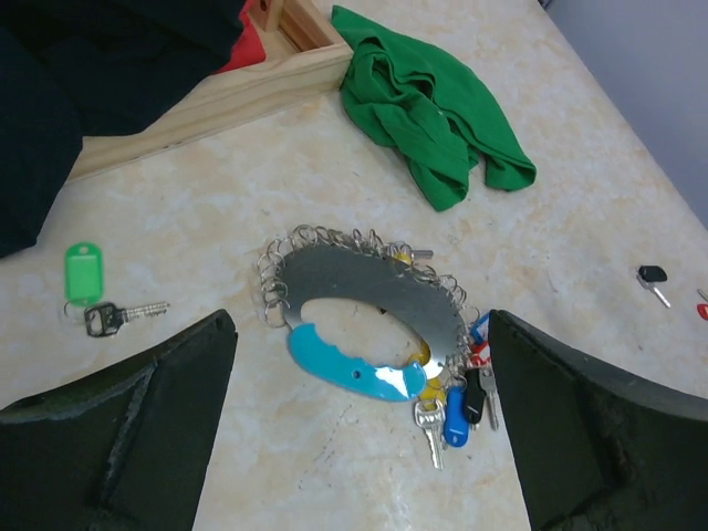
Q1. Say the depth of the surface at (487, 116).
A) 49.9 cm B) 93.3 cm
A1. A

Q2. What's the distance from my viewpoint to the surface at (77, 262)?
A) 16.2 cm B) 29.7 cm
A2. B

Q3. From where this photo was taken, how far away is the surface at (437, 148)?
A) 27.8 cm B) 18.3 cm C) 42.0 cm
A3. C

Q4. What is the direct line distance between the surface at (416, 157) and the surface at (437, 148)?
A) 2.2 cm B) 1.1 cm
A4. A

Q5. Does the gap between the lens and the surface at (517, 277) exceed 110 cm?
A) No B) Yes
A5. A

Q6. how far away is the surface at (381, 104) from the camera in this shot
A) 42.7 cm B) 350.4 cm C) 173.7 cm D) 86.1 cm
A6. A

